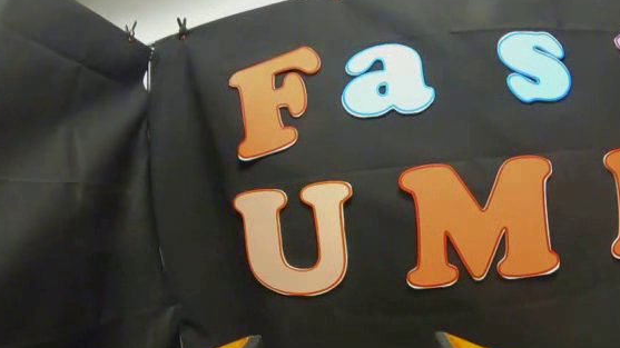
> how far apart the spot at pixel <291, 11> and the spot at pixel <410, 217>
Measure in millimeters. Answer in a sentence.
The real-world distance between the spot at pixel <291, 11> and the spot at pixel <410, 217> is approximately 861 millimeters.
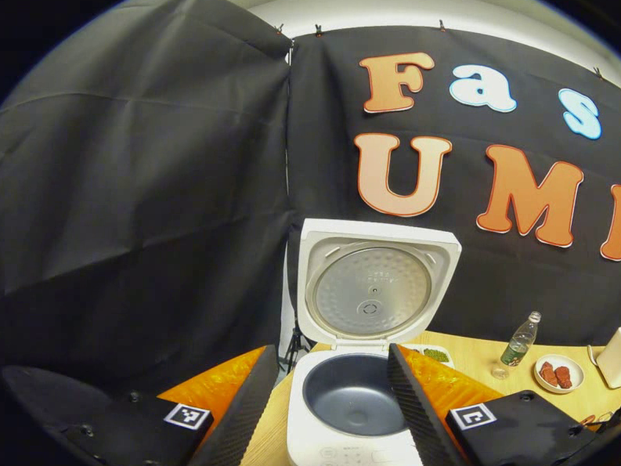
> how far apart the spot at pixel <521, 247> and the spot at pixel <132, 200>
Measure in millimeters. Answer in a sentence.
The real-world distance between the spot at pixel <521, 247> and the spot at pixel <132, 200> is approximately 1077 millimeters.
